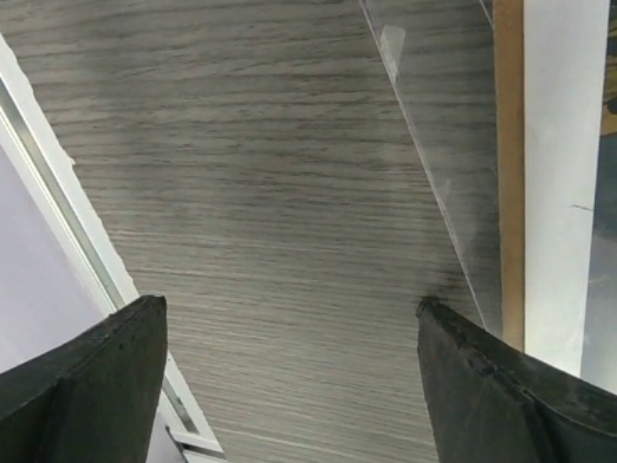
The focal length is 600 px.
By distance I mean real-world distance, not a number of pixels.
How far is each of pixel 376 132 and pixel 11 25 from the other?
92 mm

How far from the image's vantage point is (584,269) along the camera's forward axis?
121 mm

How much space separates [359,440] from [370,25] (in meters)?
0.14

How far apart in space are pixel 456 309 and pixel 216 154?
6.9cm

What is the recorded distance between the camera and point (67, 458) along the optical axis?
86 mm

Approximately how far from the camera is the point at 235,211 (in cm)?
15.3

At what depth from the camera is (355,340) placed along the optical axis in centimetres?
16.6

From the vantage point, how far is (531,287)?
129mm

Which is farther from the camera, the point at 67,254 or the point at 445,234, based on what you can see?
the point at 67,254

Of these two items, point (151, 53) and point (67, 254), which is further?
point (67, 254)

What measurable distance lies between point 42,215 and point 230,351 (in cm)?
13.1

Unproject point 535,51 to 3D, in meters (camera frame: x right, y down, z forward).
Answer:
(0.037, -0.030, 0.099)

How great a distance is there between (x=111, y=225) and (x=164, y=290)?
2.7 cm

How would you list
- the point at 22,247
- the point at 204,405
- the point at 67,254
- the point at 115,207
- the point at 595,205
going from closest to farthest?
the point at 595,205
the point at 115,207
the point at 204,405
the point at 22,247
the point at 67,254

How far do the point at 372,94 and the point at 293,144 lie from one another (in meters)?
0.02

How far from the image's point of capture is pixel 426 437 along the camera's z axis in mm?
182

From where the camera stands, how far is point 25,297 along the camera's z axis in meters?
0.27

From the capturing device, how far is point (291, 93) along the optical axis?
124 mm

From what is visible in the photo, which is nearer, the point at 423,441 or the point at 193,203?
the point at 193,203

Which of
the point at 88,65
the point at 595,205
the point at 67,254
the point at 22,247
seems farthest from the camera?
the point at 67,254

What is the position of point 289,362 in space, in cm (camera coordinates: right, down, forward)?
(-0.6, 4.1, 18.6)

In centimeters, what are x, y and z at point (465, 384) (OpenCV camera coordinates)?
(2.9, 2.9, 11.1)

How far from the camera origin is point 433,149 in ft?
0.39
